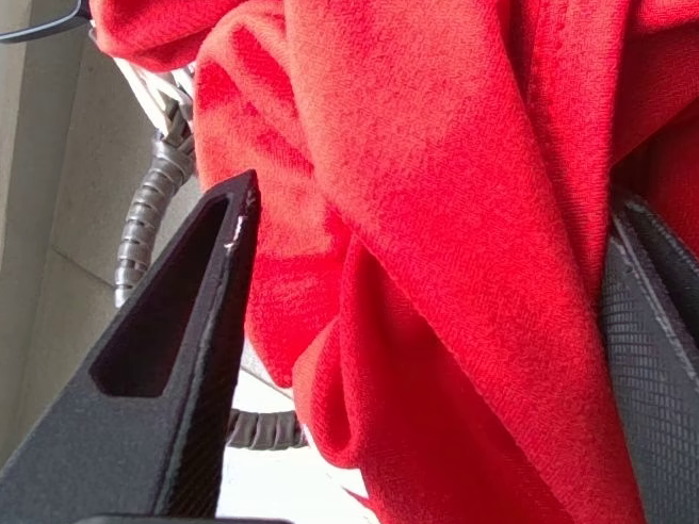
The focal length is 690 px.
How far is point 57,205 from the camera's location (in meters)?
0.766

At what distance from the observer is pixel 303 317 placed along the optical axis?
0.450ft

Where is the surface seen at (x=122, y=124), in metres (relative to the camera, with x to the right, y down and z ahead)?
(-0.223, -0.136, 0.675)

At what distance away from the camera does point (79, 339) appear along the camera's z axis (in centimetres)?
88.8

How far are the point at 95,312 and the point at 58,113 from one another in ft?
0.890

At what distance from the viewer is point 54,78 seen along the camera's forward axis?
0.634 m

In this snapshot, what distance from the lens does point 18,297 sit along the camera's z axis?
0.818m

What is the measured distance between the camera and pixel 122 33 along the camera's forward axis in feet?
0.533

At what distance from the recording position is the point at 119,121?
0.675 m

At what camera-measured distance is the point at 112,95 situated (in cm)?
66.0

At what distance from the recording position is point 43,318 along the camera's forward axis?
885 mm

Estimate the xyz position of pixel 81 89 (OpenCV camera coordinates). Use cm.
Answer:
(-26.2, -16.8, 66.9)

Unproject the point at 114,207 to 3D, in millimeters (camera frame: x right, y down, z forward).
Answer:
(-251, -59, 740)

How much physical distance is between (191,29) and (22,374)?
0.936m
